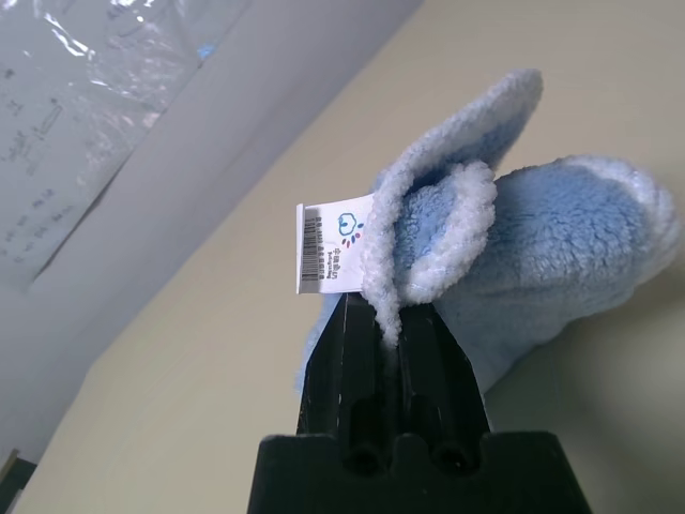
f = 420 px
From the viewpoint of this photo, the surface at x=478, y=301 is 12.9 cm away.
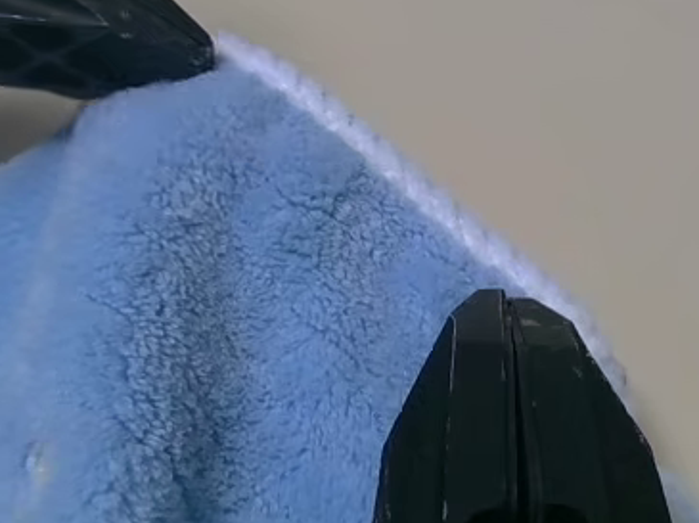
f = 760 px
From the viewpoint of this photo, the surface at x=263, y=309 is 14.1 cm away.
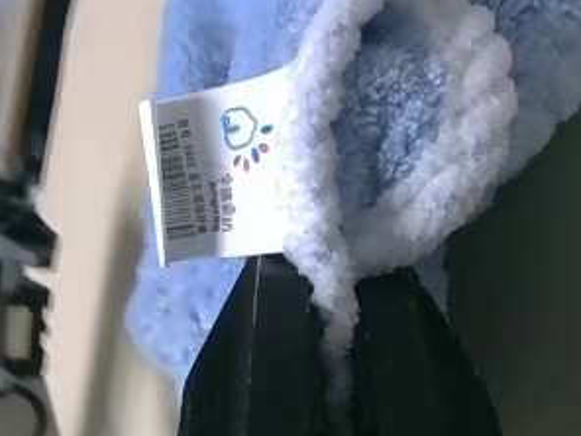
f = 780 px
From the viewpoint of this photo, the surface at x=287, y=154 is 10.6 cm away.
